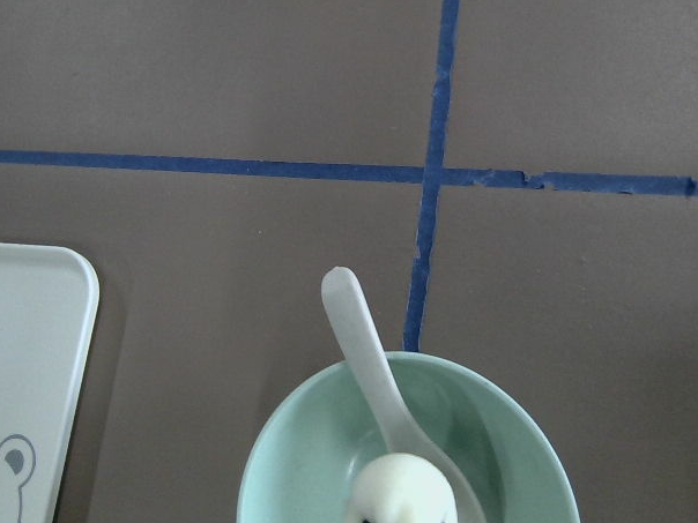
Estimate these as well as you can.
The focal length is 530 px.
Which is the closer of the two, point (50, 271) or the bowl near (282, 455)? the bowl near (282, 455)
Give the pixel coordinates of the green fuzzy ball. I don't see the green fuzzy ball anywhere in the frame.
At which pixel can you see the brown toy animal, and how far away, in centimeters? I can't spot any brown toy animal.
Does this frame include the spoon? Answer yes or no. yes
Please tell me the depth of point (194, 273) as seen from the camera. roughly 32.7 cm
